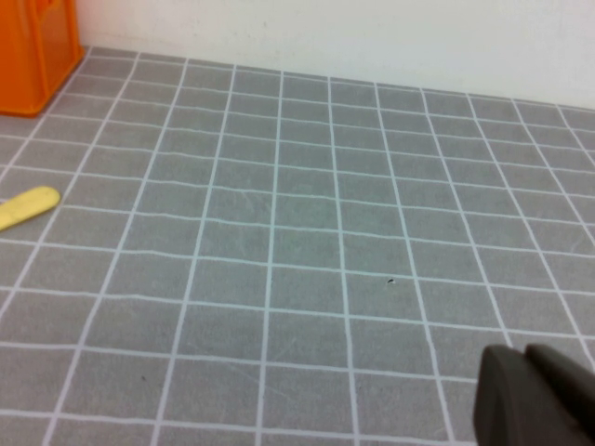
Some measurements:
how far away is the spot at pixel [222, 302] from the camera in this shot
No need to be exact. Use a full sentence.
Along the camera's viewing axis, the spot at pixel [222, 302] is 366 mm out.

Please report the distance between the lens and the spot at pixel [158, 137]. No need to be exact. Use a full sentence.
The depth at the spot at pixel [158, 137] is 505 mm.

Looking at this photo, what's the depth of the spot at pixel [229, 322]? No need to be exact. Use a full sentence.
The camera sees the spot at pixel [229, 322] at a depth of 354 mm.

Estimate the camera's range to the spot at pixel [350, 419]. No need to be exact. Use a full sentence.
The spot at pixel [350, 419] lies at roughly 315 mm from the camera.

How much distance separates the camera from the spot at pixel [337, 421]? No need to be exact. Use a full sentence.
The spot at pixel [337, 421] is at a depth of 313 mm.

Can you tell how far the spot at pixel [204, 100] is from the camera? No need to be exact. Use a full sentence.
Measured from the camera, the spot at pixel [204, 100] is 570 mm away.

